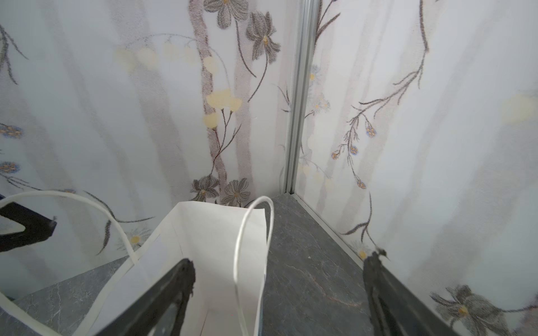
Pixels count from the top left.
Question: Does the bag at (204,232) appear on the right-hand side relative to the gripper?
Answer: no

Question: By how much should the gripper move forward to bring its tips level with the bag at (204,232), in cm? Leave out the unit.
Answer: 13.3

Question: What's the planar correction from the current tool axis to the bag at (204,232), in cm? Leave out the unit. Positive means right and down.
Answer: -9.7, 11.4

